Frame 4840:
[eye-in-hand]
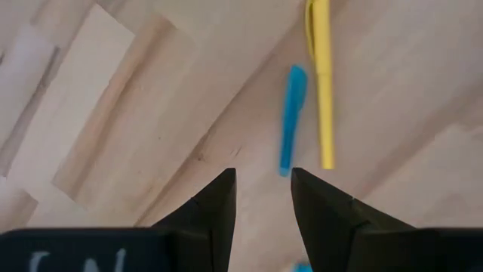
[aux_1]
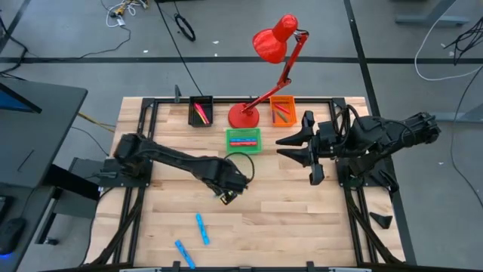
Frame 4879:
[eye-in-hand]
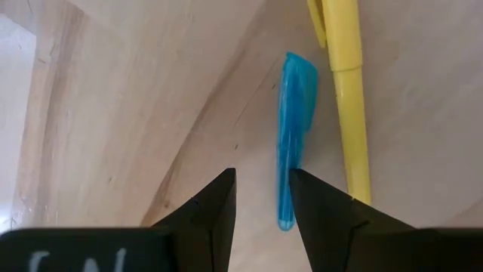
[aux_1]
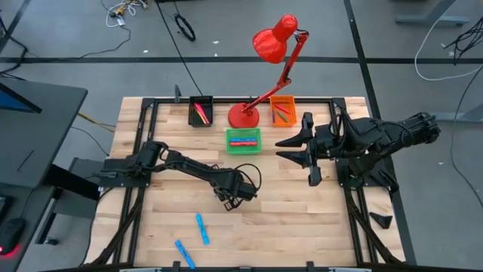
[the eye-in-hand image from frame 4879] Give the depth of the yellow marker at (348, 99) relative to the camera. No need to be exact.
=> ~10 cm
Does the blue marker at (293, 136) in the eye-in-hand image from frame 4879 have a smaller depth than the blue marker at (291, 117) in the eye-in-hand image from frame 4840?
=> yes
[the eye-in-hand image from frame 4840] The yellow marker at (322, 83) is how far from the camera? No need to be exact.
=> ~19 cm
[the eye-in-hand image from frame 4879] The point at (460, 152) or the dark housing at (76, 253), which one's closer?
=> the dark housing at (76, 253)
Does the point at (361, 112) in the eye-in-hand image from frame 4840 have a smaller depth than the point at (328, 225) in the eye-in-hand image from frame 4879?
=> no
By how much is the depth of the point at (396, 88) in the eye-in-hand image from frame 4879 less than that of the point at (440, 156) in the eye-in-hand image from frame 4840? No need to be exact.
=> 10 cm
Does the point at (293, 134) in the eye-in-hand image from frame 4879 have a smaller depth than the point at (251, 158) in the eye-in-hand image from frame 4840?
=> yes
